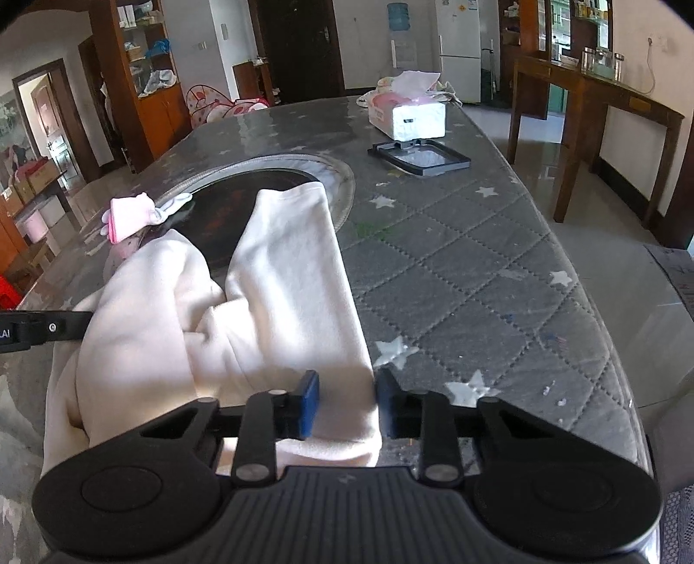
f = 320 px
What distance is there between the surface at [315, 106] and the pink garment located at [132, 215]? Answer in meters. ~0.54 meters
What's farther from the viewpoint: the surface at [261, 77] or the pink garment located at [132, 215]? the surface at [261, 77]
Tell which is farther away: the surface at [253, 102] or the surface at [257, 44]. the surface at [257, 44]
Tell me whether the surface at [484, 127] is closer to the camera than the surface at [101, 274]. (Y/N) N
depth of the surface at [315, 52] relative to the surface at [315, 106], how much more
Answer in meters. ~2.55 meters
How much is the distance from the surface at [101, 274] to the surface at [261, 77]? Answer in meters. ~3.94 meters
